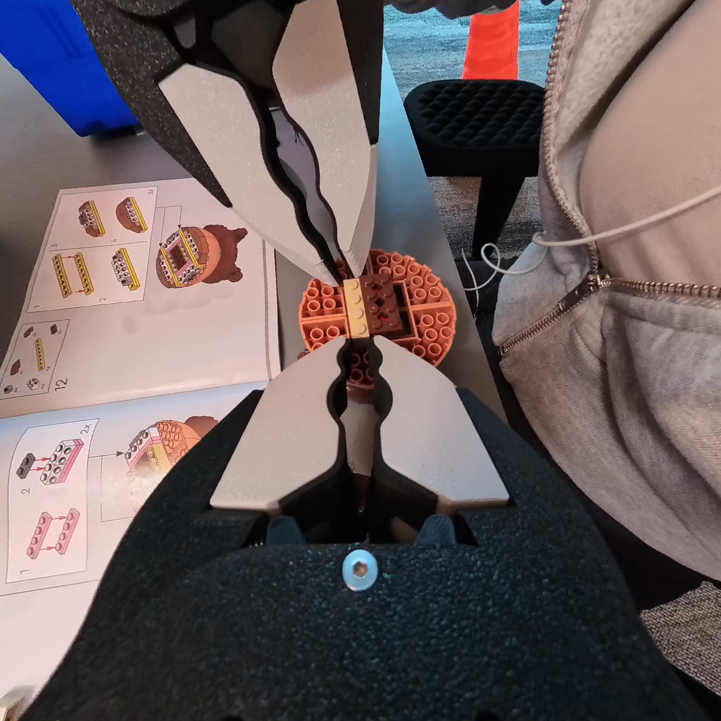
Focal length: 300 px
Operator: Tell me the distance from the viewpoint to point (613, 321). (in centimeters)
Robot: Roughly 14.4cm
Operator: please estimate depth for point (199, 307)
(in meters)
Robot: Roughly 0.217m
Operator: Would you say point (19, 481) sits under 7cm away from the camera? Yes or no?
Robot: No
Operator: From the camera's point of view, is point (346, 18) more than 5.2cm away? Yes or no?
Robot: Yes
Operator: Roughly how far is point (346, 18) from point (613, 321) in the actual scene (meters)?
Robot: Roughly 0.161m
